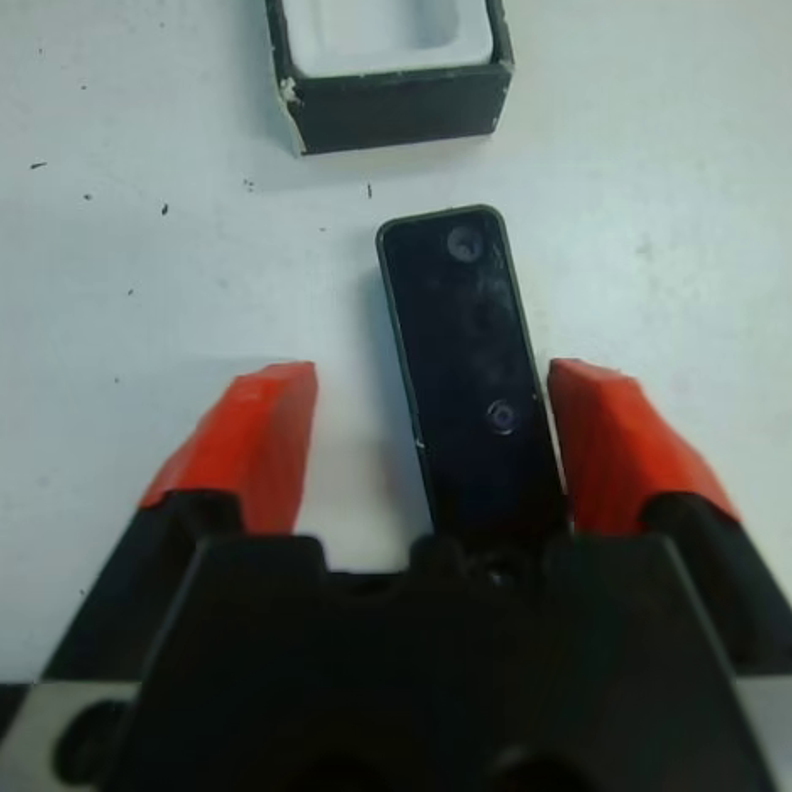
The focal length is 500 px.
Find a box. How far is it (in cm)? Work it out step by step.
Position in the image: (397, 112)
Opposite edges: (275, 70), (510, 44)
Apparent span = sqrt((510 - 275)^2 + (70 - 44)^2) = 236 px
True span ≈ 4.7 cm
Distance = focal length * true span / apparent span = 500 * 4.7 / 236 = 10.0 cm
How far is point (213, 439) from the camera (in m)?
0.08
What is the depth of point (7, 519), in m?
0.10
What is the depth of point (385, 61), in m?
0.10
